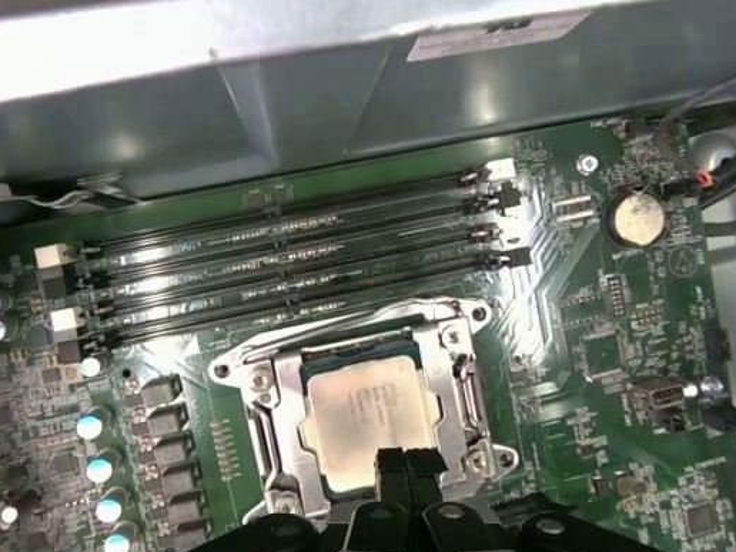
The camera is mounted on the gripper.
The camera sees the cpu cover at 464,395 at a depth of 0.203 m.
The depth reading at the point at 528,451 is 0.213 m.
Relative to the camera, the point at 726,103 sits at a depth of 0.230 m.
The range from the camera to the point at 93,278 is 0.184 m.
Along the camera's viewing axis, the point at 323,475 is 0.198 m out.
